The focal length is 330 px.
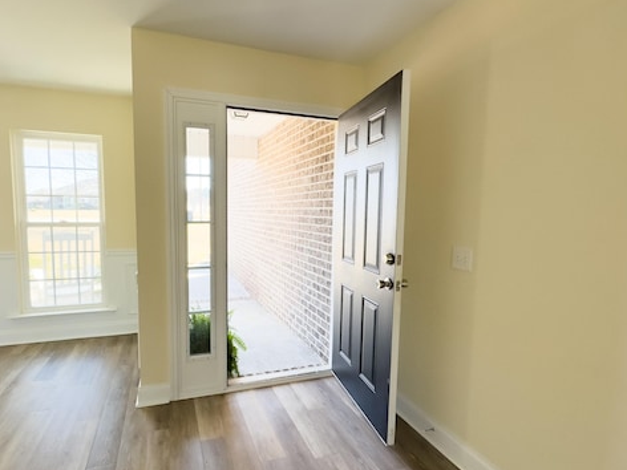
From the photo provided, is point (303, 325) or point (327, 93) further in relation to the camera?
point (303, 325)

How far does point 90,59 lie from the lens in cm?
237

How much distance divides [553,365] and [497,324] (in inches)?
10.2

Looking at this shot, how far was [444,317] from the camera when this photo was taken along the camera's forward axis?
1.94m

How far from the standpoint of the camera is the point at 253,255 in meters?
5.46

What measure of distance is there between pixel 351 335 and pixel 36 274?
314 cm

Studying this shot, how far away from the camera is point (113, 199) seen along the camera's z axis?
3.23m

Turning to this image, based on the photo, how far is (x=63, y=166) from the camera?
3083 mm

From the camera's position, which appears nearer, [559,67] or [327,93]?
[559,67]

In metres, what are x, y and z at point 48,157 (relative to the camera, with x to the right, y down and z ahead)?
(-2.64, -0.77, 3.02)

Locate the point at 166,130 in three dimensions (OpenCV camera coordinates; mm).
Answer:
(-952, -669, 2045)

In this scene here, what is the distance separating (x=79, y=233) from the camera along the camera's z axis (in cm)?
317

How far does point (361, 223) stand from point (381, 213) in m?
0.24

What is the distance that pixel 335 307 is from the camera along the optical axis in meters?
2.58

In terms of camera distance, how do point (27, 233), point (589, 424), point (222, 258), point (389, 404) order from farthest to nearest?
point (27, 233), point (222, 258), point (389, 404), point (589, 424)

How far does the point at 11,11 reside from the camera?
1726 millimetres

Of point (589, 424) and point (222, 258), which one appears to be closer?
point (589, 424)

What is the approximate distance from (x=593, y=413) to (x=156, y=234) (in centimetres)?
227

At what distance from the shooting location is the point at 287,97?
2.39m

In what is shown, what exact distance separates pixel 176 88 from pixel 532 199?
6.68 feet

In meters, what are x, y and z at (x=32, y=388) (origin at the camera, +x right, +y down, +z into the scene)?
(-2.06, 1.12, 2.19)

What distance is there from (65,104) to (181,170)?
6.46 ft

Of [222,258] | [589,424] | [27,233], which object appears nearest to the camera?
[589,424]
